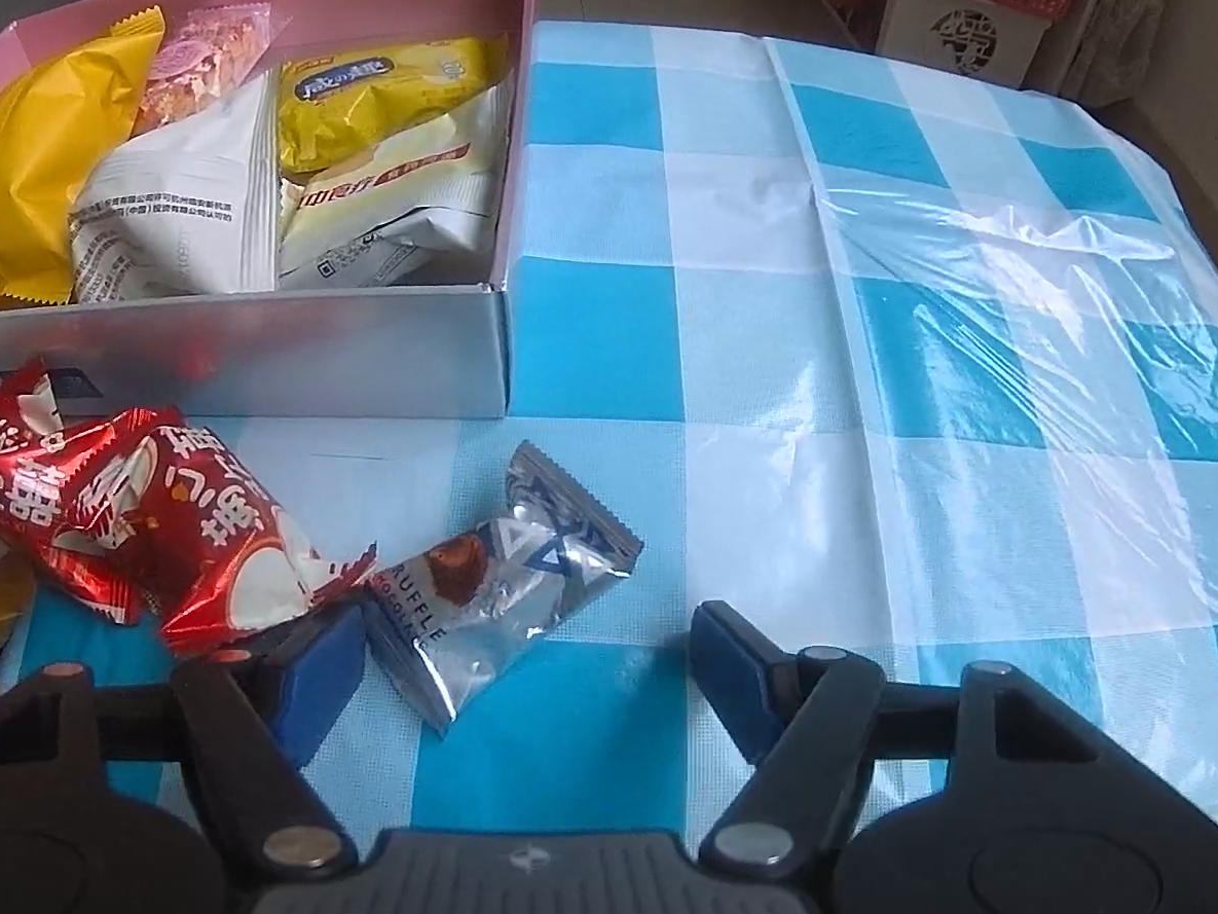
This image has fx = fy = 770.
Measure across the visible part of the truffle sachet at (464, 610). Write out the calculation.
Physical size ≈ 5.4 cm
Edge pixels: (391, 676), (592, 495)
Size in pixels = √((592 − 391)² + (676 − 495)²) = 270 px
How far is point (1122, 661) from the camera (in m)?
0.148
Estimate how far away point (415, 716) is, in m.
0.151
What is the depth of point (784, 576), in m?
0.166
